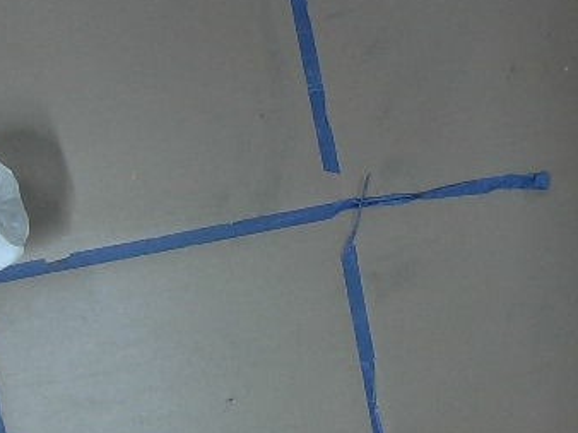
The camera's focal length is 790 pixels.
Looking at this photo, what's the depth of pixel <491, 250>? The depth is 50.7 cm.
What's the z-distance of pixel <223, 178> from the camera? About 50.6 cm from the camera.
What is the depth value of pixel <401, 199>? Around 50.4 cm.
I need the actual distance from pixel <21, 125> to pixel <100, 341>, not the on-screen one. I get 14.5 cm.
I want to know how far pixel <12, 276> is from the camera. It's 51.6 cm away.
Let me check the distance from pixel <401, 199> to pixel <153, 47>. About 18.2 cm.
